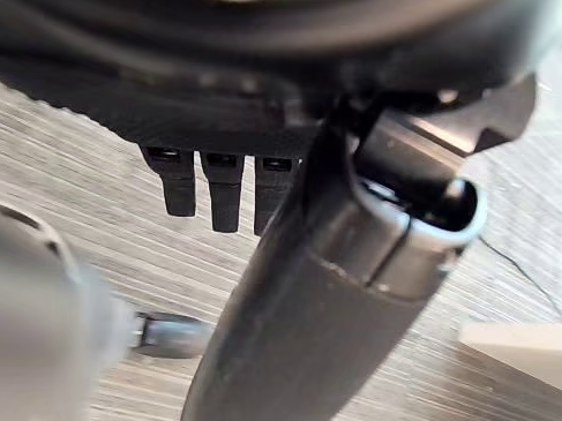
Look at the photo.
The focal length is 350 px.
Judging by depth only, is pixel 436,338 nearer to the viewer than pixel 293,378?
No.
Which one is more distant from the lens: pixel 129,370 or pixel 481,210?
Pixel 129,370.
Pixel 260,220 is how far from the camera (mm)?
~157 mm.
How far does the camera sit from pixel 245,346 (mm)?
~70 mm.
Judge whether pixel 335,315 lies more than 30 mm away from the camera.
Yes.
